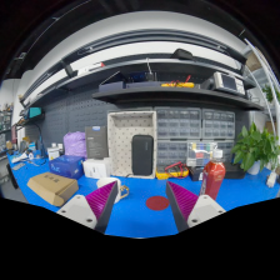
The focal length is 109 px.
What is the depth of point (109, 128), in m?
0.557
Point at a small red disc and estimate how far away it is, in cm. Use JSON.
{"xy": [156, 201], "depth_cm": 36.0}
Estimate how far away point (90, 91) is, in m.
0.830
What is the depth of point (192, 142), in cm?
55.6
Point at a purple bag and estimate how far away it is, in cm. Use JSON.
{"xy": [75, 144], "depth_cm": 62.4}
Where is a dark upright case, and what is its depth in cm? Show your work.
Location: (141, 155)
Endpoints: (131, 155), (153, 155)
Apparent size = 153 - 131 = 22 px
Real size: about 10.9 cm
Distance from the camera = focal length * real size / apparent size = 109 * 10.9 / 22 = 54.0 cm
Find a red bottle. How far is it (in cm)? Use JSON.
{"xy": [214, 176], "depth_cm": 21.3}
